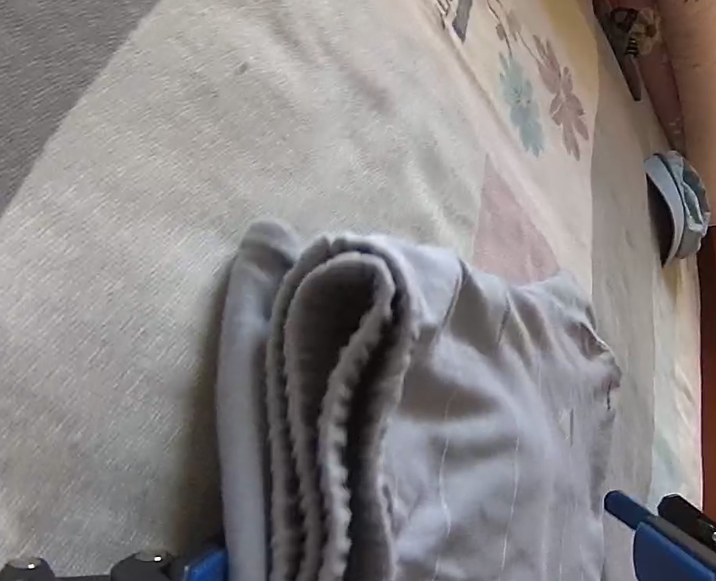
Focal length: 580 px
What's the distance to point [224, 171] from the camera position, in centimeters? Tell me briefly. Looks like 15.2cm.
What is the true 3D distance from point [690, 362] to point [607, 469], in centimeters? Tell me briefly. Close to 61.4cm.
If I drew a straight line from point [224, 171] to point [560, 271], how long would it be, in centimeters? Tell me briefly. Just about 25.6cm.
